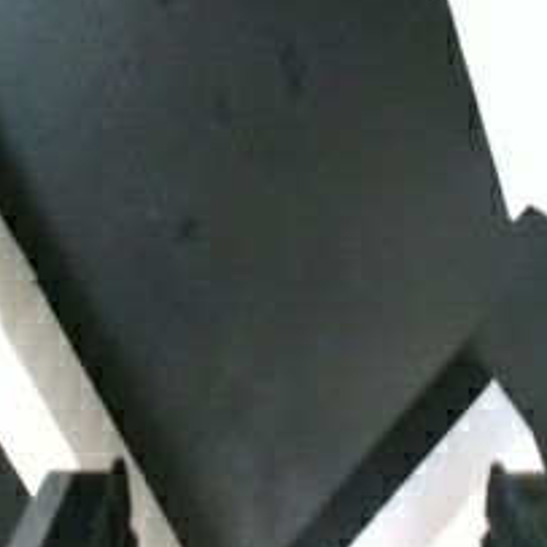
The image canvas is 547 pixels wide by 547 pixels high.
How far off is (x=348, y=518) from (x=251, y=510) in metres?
0.049

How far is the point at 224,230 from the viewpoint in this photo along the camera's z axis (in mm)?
189

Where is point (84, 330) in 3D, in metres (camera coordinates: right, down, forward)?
(-0.085, 0.014, 0.194)

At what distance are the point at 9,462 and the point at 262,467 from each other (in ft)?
0.391

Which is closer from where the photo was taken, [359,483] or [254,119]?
[254,119]

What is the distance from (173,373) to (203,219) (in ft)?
0.144

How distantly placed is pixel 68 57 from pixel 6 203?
45 millimetres

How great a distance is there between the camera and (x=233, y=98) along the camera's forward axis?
0.180m

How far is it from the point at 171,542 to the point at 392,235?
0.439 ft

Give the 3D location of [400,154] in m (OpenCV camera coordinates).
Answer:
(0.056, -0.029, 0.187)

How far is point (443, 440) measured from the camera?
20.9 centimetres

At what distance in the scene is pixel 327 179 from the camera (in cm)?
18.8

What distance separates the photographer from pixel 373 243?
193mm

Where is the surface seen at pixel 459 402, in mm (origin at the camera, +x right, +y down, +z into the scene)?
(91, 36, 208)

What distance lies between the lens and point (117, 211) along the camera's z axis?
7.33 inches

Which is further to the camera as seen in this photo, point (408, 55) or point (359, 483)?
point (359, 483)

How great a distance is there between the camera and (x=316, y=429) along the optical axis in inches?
8.15

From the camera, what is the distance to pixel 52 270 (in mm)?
189

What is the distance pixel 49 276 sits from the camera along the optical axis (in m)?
0.190

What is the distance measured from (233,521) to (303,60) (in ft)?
0.424
